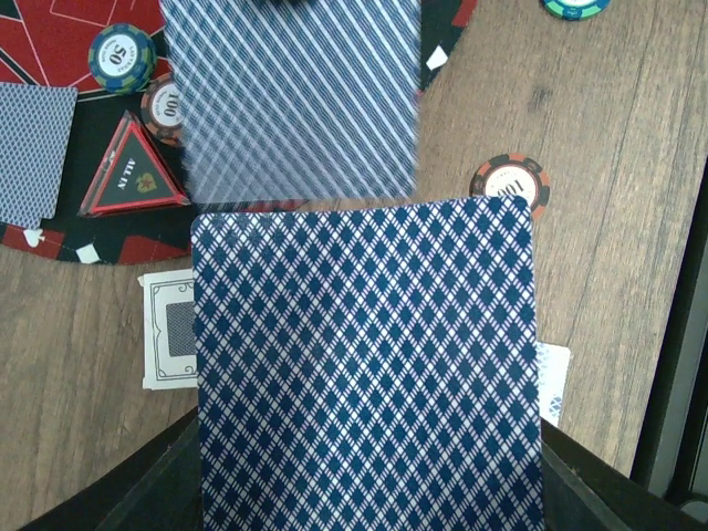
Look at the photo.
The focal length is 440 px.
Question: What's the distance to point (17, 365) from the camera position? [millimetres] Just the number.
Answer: 272

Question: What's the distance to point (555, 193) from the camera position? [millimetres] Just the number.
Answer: 228

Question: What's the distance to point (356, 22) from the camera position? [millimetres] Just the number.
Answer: 85

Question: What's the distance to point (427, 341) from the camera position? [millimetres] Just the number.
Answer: 71

